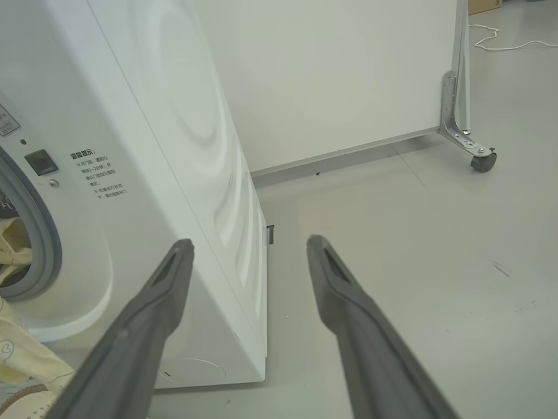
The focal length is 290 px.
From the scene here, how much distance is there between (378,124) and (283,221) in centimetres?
37.7

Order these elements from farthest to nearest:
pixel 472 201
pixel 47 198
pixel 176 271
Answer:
pixel 472 201 > pixel 47 198 > pixel 176 271

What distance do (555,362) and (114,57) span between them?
0.659m

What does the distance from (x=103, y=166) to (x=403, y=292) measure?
1.789 feet

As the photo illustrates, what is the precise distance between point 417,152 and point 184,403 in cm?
87.7

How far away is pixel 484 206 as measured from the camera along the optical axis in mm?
678

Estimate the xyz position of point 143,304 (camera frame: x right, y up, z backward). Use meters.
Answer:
(-0.036, -0.025, -0.072)

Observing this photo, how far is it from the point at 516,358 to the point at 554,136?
0.670m

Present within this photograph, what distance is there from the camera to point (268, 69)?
0.703 metres

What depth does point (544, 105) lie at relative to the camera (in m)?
0.919

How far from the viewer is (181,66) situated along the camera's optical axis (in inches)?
14.15

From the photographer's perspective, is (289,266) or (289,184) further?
(289,184)

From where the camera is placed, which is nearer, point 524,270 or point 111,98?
point 111,98

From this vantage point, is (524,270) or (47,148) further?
(524,270)

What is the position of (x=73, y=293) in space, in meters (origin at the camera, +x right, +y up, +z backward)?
(-0.273, -0.111, -0.349)

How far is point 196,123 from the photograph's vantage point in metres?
0.378

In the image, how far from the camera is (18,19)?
160 mm

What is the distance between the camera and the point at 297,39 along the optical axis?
0.674 meters

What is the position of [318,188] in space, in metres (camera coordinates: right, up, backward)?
(0.114, 0.063, -0.875)

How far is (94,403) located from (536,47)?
178.7cm

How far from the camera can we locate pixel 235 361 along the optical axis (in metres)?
0.418

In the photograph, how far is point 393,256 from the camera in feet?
2.076

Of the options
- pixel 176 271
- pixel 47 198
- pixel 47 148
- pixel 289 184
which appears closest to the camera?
pixel 176 271
